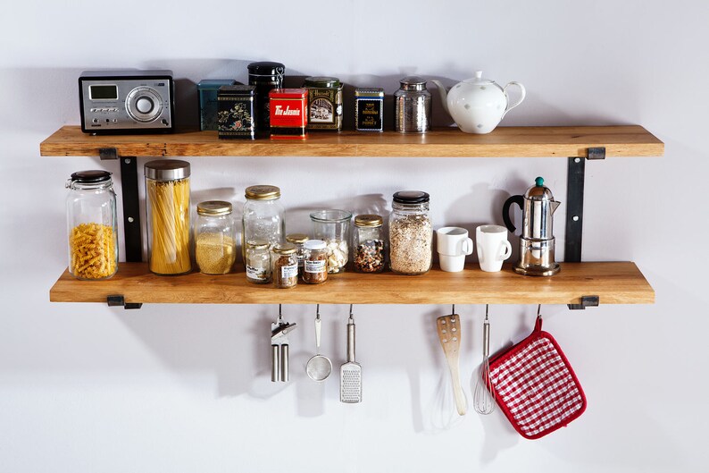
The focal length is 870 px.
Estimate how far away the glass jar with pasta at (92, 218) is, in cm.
192.2
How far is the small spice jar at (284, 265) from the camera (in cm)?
186.8
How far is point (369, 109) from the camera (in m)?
1.897
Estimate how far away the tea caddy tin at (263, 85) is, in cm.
187.7
